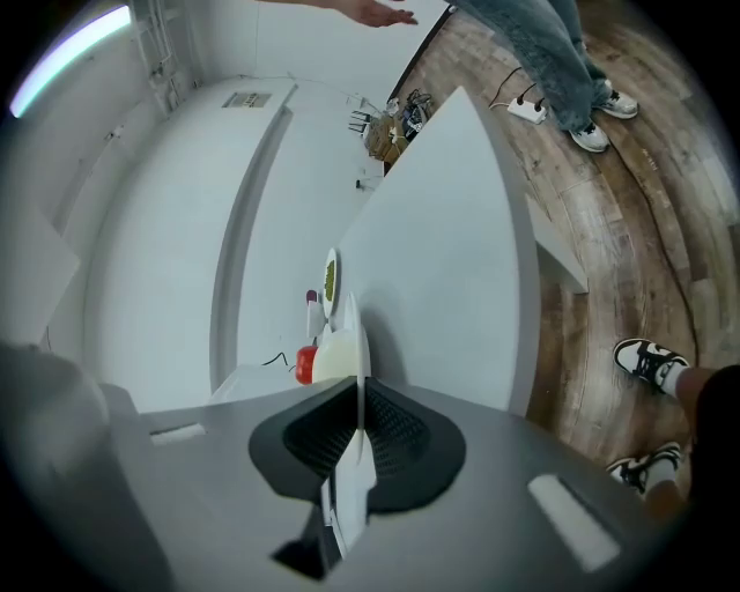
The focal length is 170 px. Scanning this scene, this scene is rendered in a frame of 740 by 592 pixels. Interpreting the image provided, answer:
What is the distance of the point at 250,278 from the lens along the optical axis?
4.077 feet

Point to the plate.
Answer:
(350, 348)

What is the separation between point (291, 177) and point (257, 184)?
1.093 feet

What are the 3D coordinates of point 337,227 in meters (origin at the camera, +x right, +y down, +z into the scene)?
(-0.275, -0.610, 1.529)

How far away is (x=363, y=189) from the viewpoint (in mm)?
1660

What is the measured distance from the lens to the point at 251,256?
126.1cm

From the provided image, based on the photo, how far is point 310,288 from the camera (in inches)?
55.07

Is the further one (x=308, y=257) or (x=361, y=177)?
(x=361, y=177)

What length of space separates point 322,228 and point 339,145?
1101 mm

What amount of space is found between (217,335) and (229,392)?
1157 millimetres

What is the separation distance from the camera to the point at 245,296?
1.217 meters

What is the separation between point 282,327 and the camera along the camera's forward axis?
50.88 inches

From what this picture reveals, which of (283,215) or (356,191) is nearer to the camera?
(283,215)

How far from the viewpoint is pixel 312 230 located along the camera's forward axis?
1452mm

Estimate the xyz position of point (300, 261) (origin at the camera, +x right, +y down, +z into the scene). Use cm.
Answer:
(-55.9, -26.7, 139.2)

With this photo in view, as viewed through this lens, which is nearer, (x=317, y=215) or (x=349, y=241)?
(x=349, y=241)

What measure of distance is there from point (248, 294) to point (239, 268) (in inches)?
8.70

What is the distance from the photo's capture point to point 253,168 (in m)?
1.257
